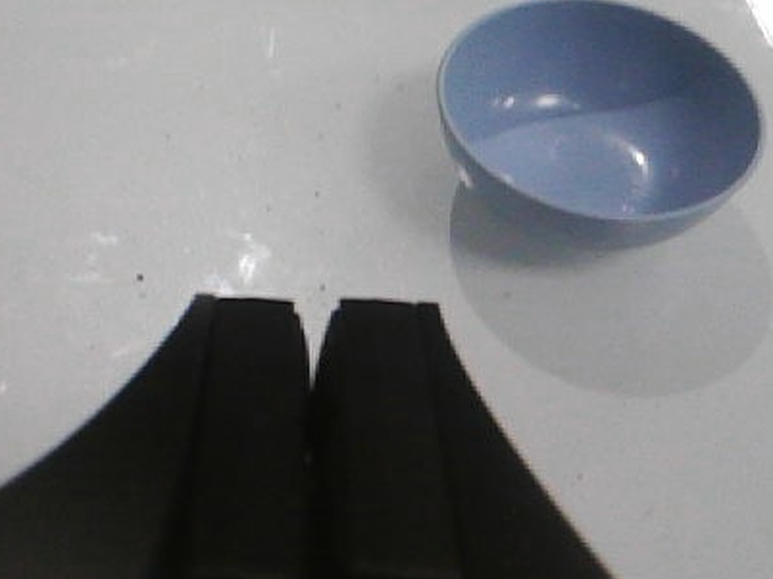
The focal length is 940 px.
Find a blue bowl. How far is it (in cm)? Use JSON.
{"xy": [598, 124], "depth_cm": 45.9}
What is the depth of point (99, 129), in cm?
46.3
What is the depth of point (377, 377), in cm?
9.8
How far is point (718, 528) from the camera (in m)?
0.337
